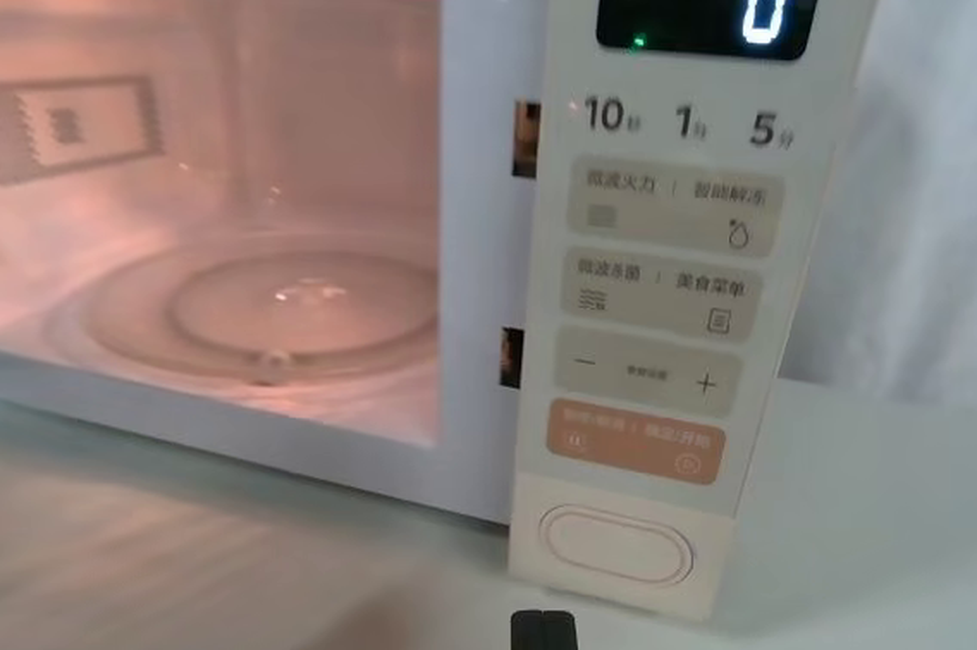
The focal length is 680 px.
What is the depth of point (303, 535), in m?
0.309
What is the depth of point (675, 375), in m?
0.215
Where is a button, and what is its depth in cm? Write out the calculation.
Position in the image: (616, 545)
Edges: (540, 527), (692, 564)
Size in the image = sqrt((692 - 540)^2 + (564 - 527)^2) = 156 px
Actual size ≈ 5.8 cm
Distance = focal length * actual size / size in the image = 680 * 5.8 / 156 = 25.3 cm
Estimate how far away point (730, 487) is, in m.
0.229
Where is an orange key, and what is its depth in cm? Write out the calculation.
Position in the image: (637, 442)
Edges: (549, 422), (719, 458)
Size in the image = sqrt((719 - 549)^2 + (458 - 422)^2) = 174 px
Actual size ≈ 5.8 cm
Distance = focal length * actual size / size in the image = 680 * 5.8 / 174 = 22.7 cm
